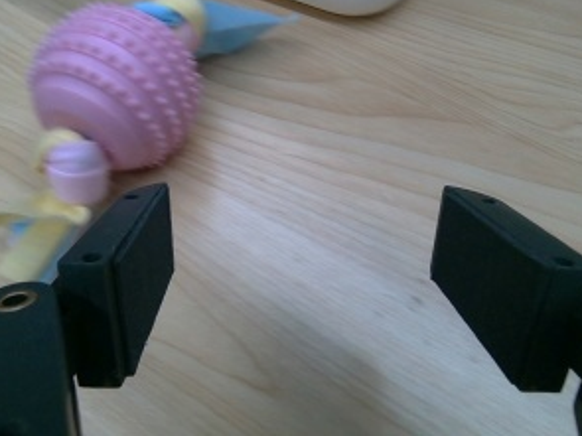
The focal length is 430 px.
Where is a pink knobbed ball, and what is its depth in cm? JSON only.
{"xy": [115, 91], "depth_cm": 12.8}
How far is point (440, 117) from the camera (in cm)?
18.2
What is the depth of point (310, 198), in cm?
16.1
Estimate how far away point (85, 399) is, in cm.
12.5
